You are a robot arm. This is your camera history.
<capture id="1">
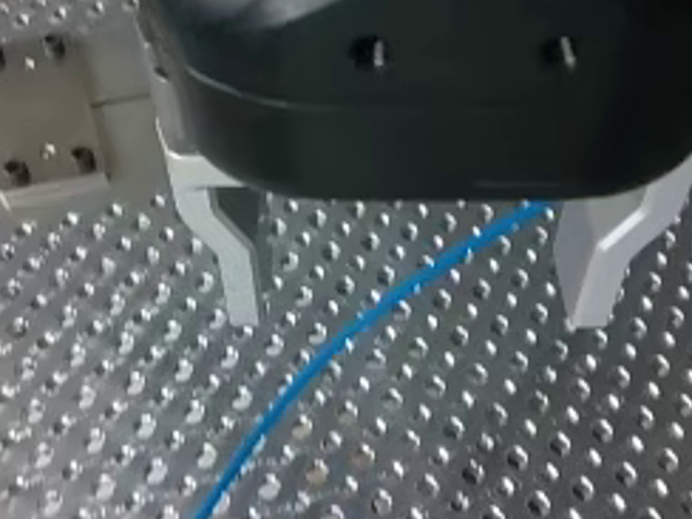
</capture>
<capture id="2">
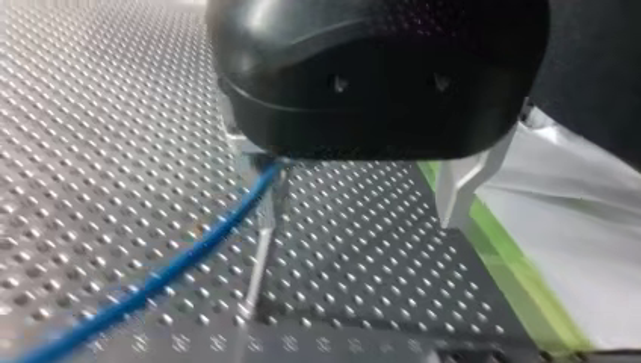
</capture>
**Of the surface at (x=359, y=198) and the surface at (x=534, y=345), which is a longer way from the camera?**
the surface at (x=359, y=198)

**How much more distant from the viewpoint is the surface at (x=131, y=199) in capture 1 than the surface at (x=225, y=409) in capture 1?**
5.5 centimetres

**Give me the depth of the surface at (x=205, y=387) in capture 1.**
36.2 centimetres

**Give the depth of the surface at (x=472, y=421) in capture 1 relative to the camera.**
36.0 centimetres

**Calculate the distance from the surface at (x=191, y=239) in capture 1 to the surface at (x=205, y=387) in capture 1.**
7.4 centimetres

